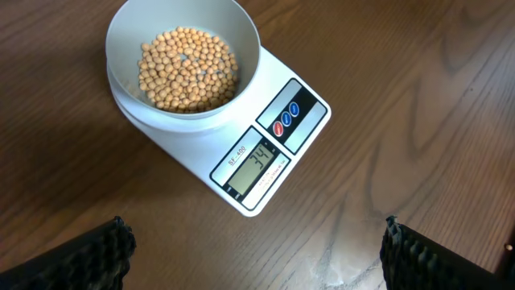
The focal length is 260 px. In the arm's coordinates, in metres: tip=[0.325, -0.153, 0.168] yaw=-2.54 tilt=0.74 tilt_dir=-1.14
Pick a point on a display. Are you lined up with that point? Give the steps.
Display: at (256, 164)
Spot straight below the gripper: (231, 225)
Gap right in the picture ~ 0.022 m
Gap up in the picture ~ 0.058 m
Picture right, in the arm's axes = (cos(yaw), sin(yaw)) = (cos(-2.54), sin(-2.54)) = (-0.824, -0.566)
Picture up, in the arm's axes = (-sin(yaw), cos(yaw)) = (0.566, -0.824)
Move = gap right * picture right + gap up * picture up = 0.022 * (-0.824, -0.566) + 0.058 * (0.566, -0.824) = (0.015, -0.060) m
Goal = tip + move = (0.325, -0.153) + (0.015, -0.060) = (0.340, -0.213) m
Length of the move = sqrt(0.015**2 + (-0.060)**2) = 0.062 m
Lined up (within 0.02 m)? 0.062 >= 0.02, so no
